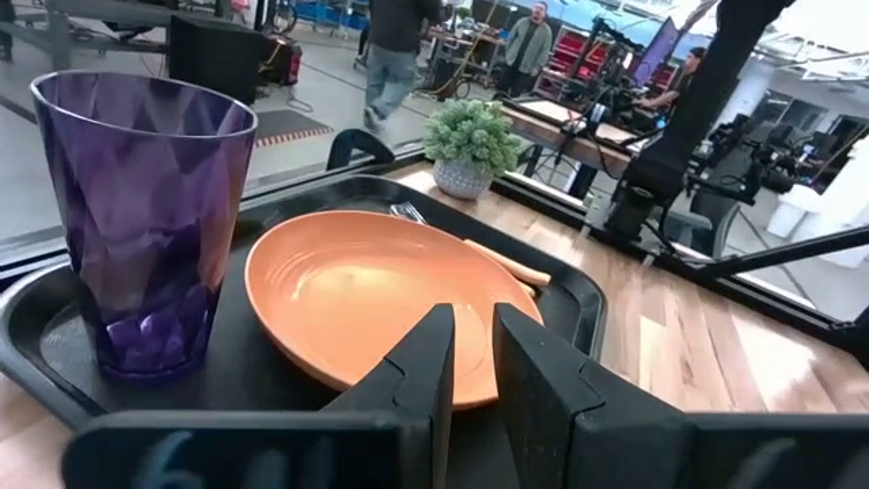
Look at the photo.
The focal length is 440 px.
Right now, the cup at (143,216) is 17.8 cm from the gripper tips.
